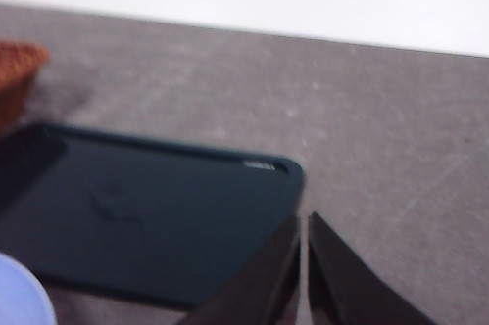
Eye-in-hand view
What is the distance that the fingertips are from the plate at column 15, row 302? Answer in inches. Estimated at 8.3 inches.
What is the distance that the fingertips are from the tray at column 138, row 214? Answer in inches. Estimated at 9.3 inches.
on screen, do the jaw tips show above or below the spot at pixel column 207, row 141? In the frame, the jaw tips are below the spot at pixel column 207, row 141.
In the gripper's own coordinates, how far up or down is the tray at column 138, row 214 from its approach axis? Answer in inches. The gripper's vertical error to the tray at column 138, row 214, expressed in its own frame, is 4.3 inches down.
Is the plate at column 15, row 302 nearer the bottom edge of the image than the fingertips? Yes.
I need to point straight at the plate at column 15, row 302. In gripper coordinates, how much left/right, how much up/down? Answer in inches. Move the gripper 6.2 inches to the left and 4.3 inches down.
